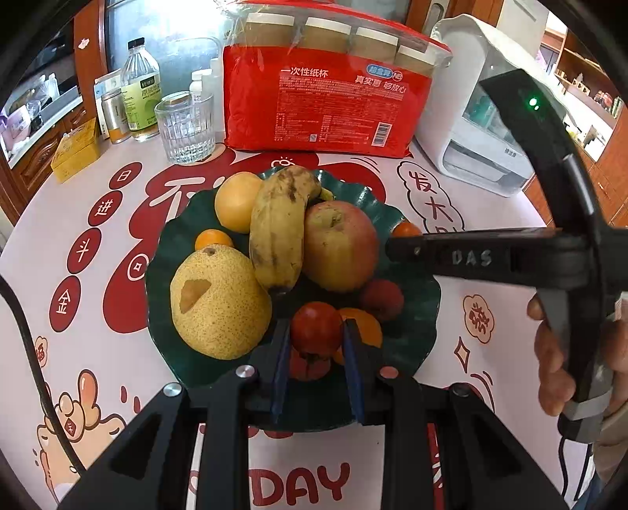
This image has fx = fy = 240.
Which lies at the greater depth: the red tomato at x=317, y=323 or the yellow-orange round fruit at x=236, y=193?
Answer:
the yellow-orange round fruit
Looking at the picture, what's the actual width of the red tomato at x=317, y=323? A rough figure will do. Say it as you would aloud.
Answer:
twenty-five millimetres
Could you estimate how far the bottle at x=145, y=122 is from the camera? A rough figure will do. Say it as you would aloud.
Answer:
two hundred eighty-two millimetres
